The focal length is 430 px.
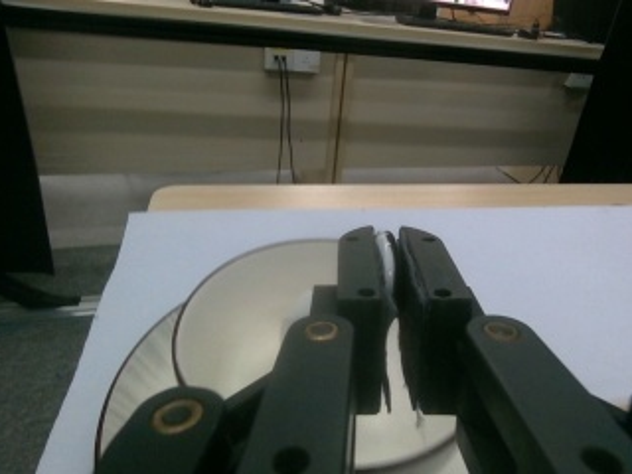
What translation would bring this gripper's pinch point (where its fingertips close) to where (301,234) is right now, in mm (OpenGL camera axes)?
(-29, 9, -230)

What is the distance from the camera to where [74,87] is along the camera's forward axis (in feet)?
3.914

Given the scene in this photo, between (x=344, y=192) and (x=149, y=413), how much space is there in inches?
16.29

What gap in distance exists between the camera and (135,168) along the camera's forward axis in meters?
1.335

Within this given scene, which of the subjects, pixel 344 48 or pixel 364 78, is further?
pixel 364 78

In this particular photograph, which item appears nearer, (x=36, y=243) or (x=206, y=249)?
(x=206, y=249)

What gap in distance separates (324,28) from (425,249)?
0.951 m

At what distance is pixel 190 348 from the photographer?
0.153m

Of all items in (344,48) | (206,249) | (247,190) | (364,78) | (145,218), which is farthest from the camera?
(364,78)

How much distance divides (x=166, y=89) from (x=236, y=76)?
197mm

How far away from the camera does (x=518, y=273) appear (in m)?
0.318

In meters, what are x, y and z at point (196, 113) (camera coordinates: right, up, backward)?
(-0.348, 0.362, -1.278)

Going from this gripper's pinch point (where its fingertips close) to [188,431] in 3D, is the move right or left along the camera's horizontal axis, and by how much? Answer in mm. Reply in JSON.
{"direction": "left", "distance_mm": 34}

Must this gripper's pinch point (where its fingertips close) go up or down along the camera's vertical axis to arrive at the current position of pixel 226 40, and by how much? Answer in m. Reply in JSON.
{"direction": "up", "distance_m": 0.423}

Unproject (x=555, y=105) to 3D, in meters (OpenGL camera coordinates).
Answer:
(0.878, 0.481, -1.500)

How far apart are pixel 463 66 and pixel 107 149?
1141 mm

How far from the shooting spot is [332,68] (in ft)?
4.245

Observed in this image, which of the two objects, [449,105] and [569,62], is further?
[449,105]

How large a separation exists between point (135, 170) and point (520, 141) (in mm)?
1341

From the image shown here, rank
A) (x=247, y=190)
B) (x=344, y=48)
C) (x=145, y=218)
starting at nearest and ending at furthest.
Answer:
(x=145, y=218) < (x=247, y=190) < (x=344, y=48)

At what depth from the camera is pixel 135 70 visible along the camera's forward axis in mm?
1198

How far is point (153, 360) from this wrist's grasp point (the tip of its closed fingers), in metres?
0.131

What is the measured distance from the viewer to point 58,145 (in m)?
1.259

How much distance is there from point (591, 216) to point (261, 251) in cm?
37.6

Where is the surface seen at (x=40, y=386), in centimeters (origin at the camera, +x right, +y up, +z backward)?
(-60.3, -32.8, -97.5)

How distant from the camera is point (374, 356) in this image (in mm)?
79

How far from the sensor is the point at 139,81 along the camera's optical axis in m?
1.214
